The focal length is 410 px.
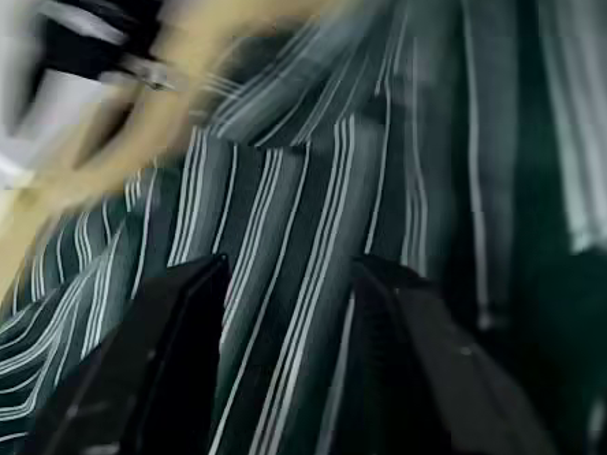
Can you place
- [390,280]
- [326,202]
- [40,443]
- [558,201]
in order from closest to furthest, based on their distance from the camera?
1. [40,443]
2. [390,280]
3. [558,201]
4. [326,202]

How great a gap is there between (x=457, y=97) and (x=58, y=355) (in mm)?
240

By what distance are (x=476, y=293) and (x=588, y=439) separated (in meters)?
0.038

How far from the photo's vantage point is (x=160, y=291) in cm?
7.4

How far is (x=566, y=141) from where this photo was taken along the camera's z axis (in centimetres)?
12.0

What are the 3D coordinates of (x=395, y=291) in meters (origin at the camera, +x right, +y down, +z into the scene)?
(0.016, 0.011, 0.075)

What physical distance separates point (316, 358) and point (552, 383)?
6.0 centimetres

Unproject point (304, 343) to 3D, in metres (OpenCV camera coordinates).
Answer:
(0.000, 0.037, 0.132)

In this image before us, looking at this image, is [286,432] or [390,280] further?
[286,432]

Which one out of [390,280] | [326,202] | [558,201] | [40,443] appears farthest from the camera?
[326,202]

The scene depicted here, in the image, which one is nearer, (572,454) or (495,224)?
(572,454)

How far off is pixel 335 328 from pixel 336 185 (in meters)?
0.057

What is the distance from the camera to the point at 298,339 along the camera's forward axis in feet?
0.438

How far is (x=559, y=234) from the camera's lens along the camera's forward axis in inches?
4.30

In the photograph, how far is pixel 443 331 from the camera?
67mm

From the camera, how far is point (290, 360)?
0.430ft

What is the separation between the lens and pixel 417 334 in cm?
6.6

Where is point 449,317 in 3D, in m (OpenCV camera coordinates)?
(0.024, 0.015, 0.070)

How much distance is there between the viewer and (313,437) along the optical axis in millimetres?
116

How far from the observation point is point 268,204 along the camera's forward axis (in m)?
0.175

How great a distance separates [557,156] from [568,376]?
0.195 ft

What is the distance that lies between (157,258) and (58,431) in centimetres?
16.3

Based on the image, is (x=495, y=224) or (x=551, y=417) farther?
(x=495, y=224)
